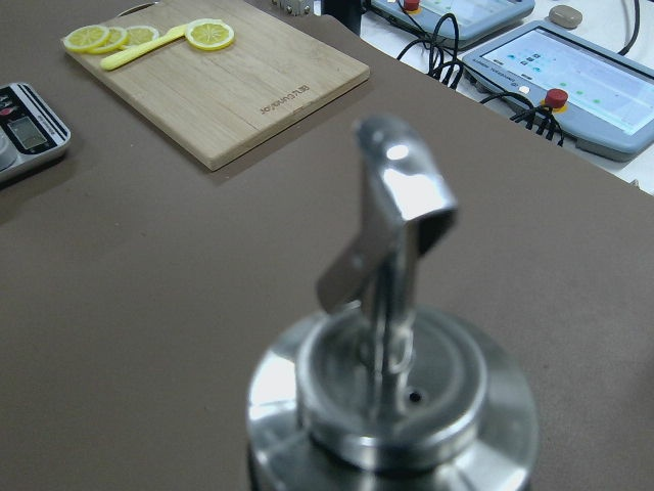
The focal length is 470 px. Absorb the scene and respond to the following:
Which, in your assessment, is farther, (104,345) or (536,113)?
(536,113)

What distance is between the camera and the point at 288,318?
375 mm

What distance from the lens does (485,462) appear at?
5.25 inches

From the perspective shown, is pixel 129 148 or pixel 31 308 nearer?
pixel 31 308

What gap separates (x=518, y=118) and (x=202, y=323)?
0.442m

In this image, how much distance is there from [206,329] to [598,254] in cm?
34.2

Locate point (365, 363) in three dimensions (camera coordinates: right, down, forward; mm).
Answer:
(11, 36, 142)

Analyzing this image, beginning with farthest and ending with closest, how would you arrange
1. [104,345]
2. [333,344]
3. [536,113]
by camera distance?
[536,113] > [104,345] > [333,344]

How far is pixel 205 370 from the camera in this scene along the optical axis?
1.139ft

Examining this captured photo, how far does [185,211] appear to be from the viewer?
446mm

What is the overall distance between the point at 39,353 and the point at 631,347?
0.449 m

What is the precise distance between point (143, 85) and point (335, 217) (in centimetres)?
29.1

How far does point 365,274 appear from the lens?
122 mm

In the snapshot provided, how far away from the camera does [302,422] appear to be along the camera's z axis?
13.7 cm

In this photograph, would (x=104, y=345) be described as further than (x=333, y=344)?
Yes

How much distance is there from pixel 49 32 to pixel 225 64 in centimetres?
28.5

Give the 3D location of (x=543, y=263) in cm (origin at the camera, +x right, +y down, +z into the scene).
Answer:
(18.7, 1.7, 41.1)

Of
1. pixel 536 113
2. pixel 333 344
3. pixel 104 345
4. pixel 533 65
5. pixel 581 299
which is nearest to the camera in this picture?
pixel 333 344

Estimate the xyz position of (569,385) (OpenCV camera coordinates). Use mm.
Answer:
(175, 102, 342)

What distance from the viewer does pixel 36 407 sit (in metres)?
0.329

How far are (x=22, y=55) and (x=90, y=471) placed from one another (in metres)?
0.559

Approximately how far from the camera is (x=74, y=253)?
0.414 metres

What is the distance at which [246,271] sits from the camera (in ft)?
1.322
